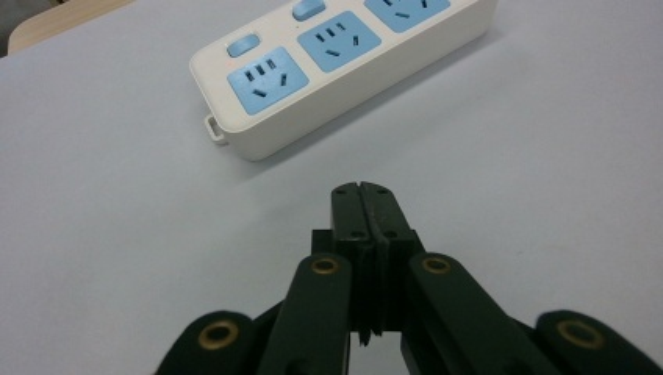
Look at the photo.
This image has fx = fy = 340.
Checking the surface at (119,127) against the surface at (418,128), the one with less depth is the surface at (418,128).
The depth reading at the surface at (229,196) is 7 in.
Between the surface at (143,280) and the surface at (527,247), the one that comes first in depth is the surface at (527,247).
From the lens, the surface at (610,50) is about 7 in away.
